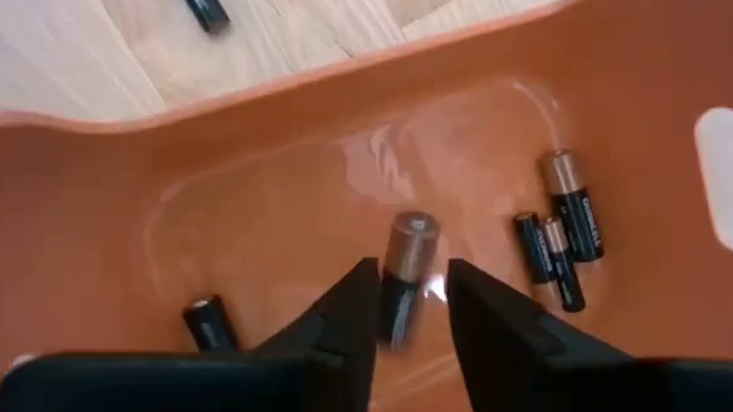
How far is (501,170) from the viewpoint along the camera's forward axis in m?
0.171

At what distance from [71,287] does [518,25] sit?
154 millimetres

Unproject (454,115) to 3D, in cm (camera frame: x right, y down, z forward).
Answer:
(3.8, -3.8, 16.7)

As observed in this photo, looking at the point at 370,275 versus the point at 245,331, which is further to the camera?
the point at 245,331

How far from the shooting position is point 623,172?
0.150m

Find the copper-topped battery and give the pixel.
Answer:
[410,246]

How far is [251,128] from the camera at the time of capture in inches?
5.76

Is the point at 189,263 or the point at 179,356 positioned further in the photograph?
the point at 189,263

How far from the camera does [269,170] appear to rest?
158 millimetres

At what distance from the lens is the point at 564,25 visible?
129 millimetres

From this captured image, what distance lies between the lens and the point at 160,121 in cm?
10.5

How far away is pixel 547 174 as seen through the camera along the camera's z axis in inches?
6.67

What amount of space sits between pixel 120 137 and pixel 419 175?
0.349 ft

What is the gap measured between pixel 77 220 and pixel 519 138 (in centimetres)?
16.5

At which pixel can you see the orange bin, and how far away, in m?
(290, 139), 0.158 m

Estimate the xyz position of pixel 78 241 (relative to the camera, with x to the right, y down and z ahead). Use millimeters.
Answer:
(-85, 11, 119)

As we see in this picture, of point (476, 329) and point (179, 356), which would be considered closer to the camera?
point (179, 356)

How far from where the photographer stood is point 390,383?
170mm

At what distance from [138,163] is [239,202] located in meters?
0.038
